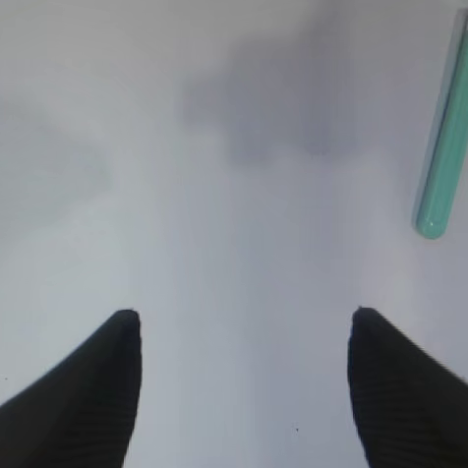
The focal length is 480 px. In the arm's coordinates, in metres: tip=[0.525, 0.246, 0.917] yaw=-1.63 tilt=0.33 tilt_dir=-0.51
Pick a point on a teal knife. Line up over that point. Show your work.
Teal knife: pixel (452, 125)
Where the gripper would land: (202, 262)
Error right in the image ≈ 0.138 m
Error up in the image ≈ 0.075 m
Image right, in the arm's axes = (cos(yaw), sin(yaw)) = (cos(-1.63), sin(-1.63)) = (-0.059, -0.998)
Image up, in the arm's axes = (-sin(yaw), cos(yaw)) = (0.998, -0.059)
Move = error right × image right + error up × image up = 0.138 × (-0.059, -0.998) + 0.075 × (0.998, -0.059) = (0.067, -0.142) m
Target = tip + move = (0.525, 0.246) + (0.067, -0.142) = (0.592, 0.104) m
Distance to move = √(0.067² + (-0.142)²) = 0.157 m
Lined up already (within 0.02 m)? 0.157 ≥ 0.02, so no
